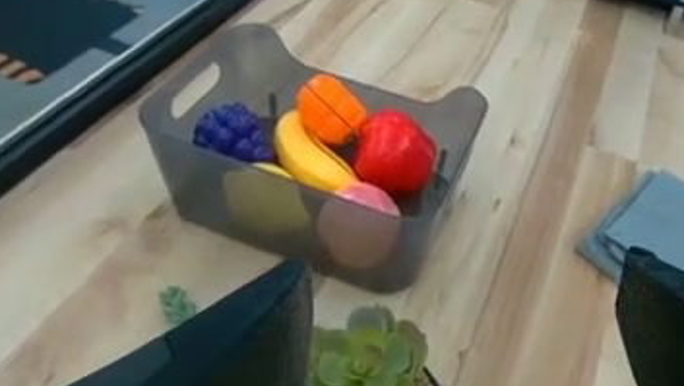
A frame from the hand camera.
Could you tell me how far apart the potted succulent at x=367, y=381 and pixel x=57, y=272 really are?
A) 5 cm
B) 23 cm
C) 11 cm
D) 48 cm
B) 23 cm
Report the depth value at the potted succulent at x=367, y=381.
A) 28 cm
B) 14 cm
C) 7 cm
D) 4 cm
A) 28 cm
Relative to the camera, is pixel x=130, y=322 nearer than pixel x=16, y=177?
A) No
B) Yes
B) Yes
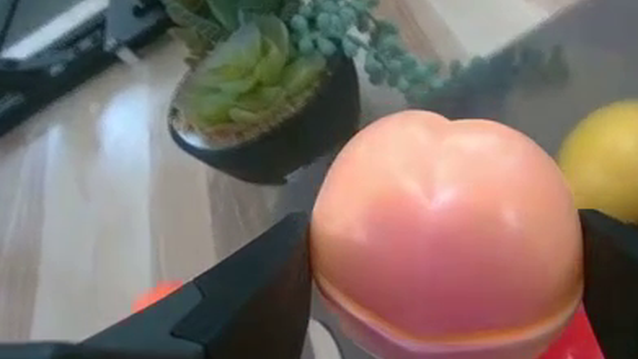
Could you tell me how far apart pixel x=439, y=30 and the lemon at x=629, y=159 really are?
A) 5 cm
B) 17 cm
C) 9 cm
B) 17 cm
Report the depth value at pixel x=415, y=274.
A) 5 cm
B) 9 cm
B) 9 cm
Relative to the camera, is the lemon at x=629, y=159 nearer than pixel x=439, y=30?
A) Yes
B) No
A) Yes
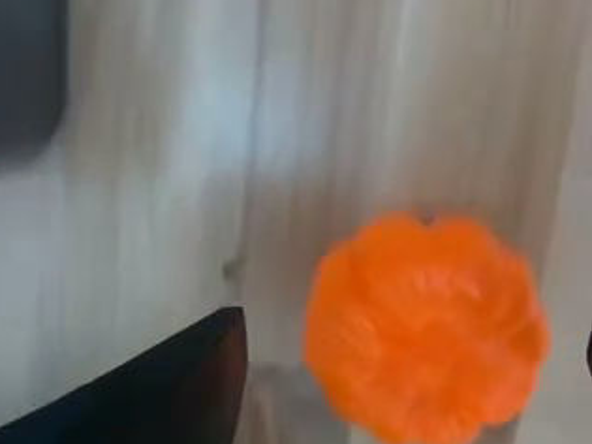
Could you tell me how far apart pixel x=215, y=283 and the orange at x=429, y=332 really are?
A) 2 cm
B) 4 cm
C) 7 cm
C) 7 cm
Report the depth value at pixel x=549, y=424.
A) 15 cm
B) 6 cm
C) 24 cm
D) 10 cm
A) 15 cm
Relative to the camera, is pixel x=299, y=175 nearer than the orange at x=429, y=332?
A) Yes
B) No
B) No
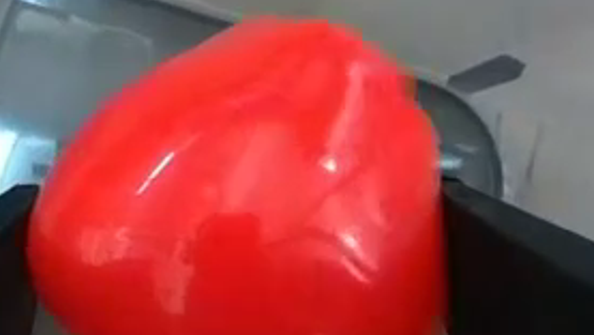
Could you tell me how far apart pixel x=588, y=293 and pixel x=284, y=299 really are?
A) 5 cm
B) 3 cm
B) 3 cm
Report the depth value at pixel x=369, y=254.
A) 18 cm
B) 8 cm
C) 4 cm
B) 8 cm
Relative to the camera, is pixel x=204, y=31 nearer than pixel x=588, y=293?
A) No
B) Yes
A) No
